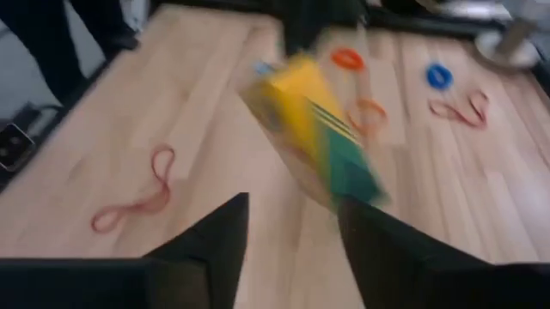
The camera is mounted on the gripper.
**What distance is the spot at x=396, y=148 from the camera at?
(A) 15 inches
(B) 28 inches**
(A) 15 inches

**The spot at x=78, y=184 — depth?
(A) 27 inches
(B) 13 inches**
(B) 13 inches

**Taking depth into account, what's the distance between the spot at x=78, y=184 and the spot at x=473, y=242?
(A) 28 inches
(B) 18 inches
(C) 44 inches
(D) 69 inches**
(B) 18 inches

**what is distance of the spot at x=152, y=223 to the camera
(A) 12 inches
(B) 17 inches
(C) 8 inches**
(A) 12 inches

